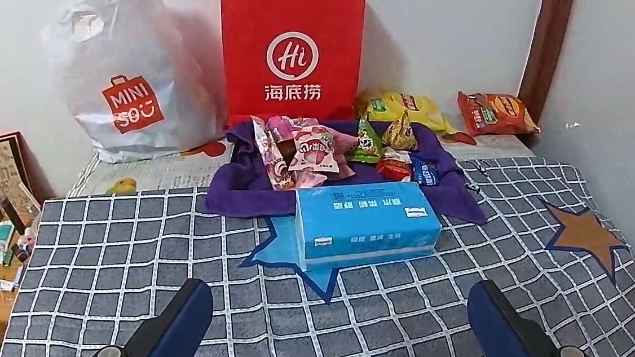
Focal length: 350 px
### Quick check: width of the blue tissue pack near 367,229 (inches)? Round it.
4 in

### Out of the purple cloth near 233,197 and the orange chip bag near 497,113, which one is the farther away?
the orange chip bag

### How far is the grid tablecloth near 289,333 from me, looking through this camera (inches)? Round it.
12 in

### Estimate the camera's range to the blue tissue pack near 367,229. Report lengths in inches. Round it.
14 in

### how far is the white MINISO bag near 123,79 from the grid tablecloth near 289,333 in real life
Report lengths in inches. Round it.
17 in

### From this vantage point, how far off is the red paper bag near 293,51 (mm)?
527 mm

